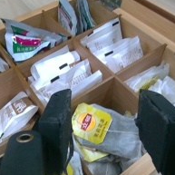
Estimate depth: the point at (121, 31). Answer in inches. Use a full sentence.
Seen from the camera, the point at (121, 31) lies at a depth of 9.7 in.
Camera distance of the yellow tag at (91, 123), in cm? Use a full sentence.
Measured from the camera, the yellow tag at (91, 123) is 16.6 cm away.
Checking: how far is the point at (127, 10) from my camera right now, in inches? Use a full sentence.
The point at (127, 10) sits 9.6 in from the camera.
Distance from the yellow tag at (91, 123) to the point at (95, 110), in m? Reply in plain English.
Straight-line distance, the point at (95, 110) to the yellow tag at (91, 123): 0.012 m.
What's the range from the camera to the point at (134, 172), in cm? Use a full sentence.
In this image, the depth of the point at (134, 172) is roughly 13.0 cm.
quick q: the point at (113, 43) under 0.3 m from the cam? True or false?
true
